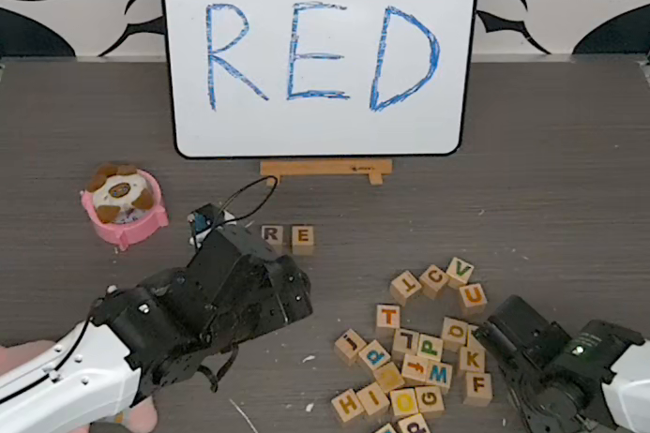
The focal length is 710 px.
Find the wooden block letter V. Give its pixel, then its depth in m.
(459, 273), 0.948 m
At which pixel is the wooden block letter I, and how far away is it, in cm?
(373, 399), 84.2 cm
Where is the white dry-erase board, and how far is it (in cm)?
(268, 53), 97.1 cm
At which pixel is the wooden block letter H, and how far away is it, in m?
(347, 403), 0.840 m
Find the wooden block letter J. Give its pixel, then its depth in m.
(352, 343), 0.886 m
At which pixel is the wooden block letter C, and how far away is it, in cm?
(434, 279), 93.8 cm
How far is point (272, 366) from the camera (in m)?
0.898
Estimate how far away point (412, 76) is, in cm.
99.1
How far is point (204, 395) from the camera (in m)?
0.871
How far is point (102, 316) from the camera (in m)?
0.569
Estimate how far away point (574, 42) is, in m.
1.257
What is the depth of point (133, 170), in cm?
100.1
